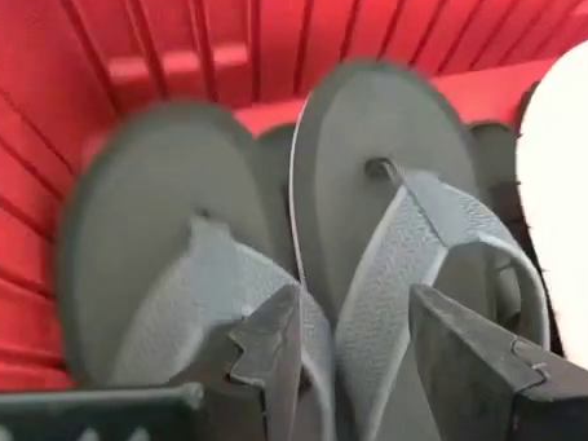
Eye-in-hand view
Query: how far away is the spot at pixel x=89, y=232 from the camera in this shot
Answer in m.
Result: 0.19 meters.
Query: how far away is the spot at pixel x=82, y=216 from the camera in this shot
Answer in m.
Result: 0.19 meters.
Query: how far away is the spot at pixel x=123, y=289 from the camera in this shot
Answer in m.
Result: 0.19 meters.
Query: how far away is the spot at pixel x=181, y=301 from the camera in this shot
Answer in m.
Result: 0.16 meters.
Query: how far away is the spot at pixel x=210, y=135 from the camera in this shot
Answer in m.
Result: 0.20 meters.
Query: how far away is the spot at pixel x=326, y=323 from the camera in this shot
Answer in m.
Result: 0.18 meters.
